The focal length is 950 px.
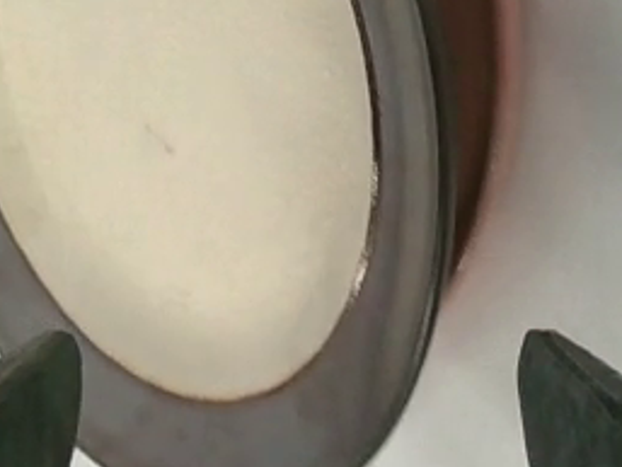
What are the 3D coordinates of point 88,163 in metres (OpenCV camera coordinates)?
(-0.065, -0.020, 0.276)

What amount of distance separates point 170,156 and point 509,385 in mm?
102

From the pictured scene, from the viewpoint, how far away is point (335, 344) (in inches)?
8.18

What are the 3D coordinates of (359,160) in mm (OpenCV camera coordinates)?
(10, -15, 193)

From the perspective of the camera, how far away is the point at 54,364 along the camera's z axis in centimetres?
13.1

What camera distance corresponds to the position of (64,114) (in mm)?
276

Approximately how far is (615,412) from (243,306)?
0.147m

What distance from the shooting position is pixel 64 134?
0.280m

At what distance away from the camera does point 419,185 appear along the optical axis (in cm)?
16.9

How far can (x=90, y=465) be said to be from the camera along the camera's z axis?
14.73 inches

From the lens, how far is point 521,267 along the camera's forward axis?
0.654 ft

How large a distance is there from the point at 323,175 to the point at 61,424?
0.286 feet

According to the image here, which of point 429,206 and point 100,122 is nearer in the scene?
point 429,206

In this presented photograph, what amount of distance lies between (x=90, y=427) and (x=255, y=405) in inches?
2.72

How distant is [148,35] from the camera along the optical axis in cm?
23.4

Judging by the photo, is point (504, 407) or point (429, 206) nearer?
point (429, 206)

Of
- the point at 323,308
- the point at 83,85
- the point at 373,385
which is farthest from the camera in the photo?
the point at 83,85
